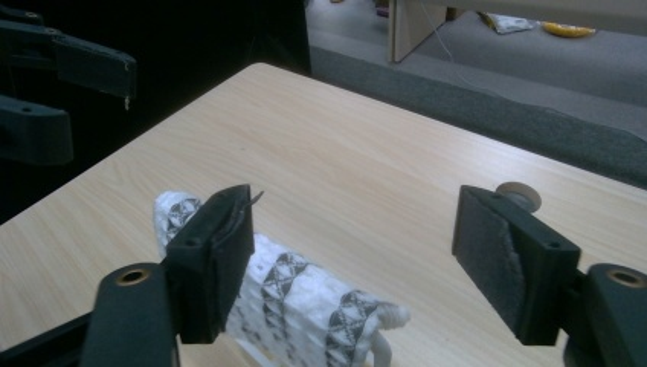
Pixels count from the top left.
What depth would a depth sensor at the camera report for pixel (x=409, y=167)? [cm] Just the number.
44.3
Is pixel (x=557, y=84) nearer to the camera than pixel (x=63, y=141), or the other way round?
pixel (x=63, y=141)
From where this photo was taken, how far away is pixel (x=481, y=341)? [cm] Just the number.
29.4
Pick the farther one: pixel (x=244, y=220) or pixel (x=402, y=155).
pixel (x=402, y=155)
Tell me how far into the scene pixel (x=299, y=141) sits, measured from the camera. [cm] Just the number.
50.4
So how far is pixel (x=63, y=141) from pixel (x=409, y=167)? [cm] Just the number.
37.9
